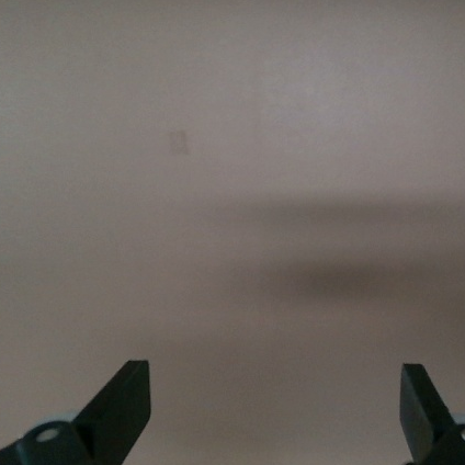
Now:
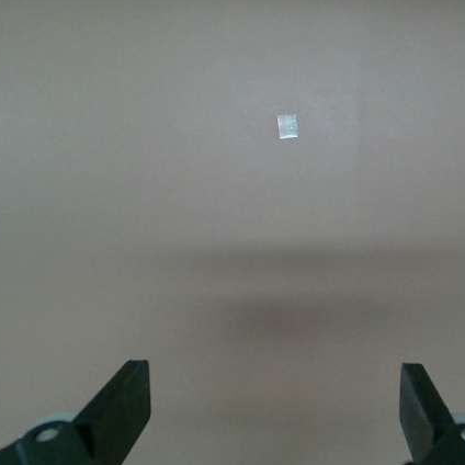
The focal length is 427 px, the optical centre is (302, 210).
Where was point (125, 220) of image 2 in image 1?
[24, 241]
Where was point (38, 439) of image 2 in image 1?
on the gripper
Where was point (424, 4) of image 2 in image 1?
[325, 5]
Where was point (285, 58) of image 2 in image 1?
[175, 70]
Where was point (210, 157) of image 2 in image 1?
[103, 177]
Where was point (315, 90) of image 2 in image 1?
[207, 104]
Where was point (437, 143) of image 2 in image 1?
[342, 160]
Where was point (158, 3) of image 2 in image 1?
[39, 13]
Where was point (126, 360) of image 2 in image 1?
[36, 378]
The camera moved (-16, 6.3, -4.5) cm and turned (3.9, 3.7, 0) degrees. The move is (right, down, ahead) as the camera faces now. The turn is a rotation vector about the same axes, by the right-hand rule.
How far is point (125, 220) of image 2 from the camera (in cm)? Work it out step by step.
Match in image 1: (24, 241)
Lens distortion: small
Corrected for the turn = (24, 241) rotated by (-3.9, -3.7, 0) degrees = (-19, 273)
Parallax in x = -19 - 125 = -144 px
Pixels from centre = -19 - 302 = -321 px
Depth = (focal length * move right - pixels from centre * move ahead) / parallax = (427 * (-16) - (-321) * (-4.5)) / (-144) = (-6832 - 1444.5) / (-144) = -8276.5 / (-144) = 57.5 cm
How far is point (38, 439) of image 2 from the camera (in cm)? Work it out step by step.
Match in image 1: it moves with the camera, so can't triangulate
Depth ≈ 10.1 cm
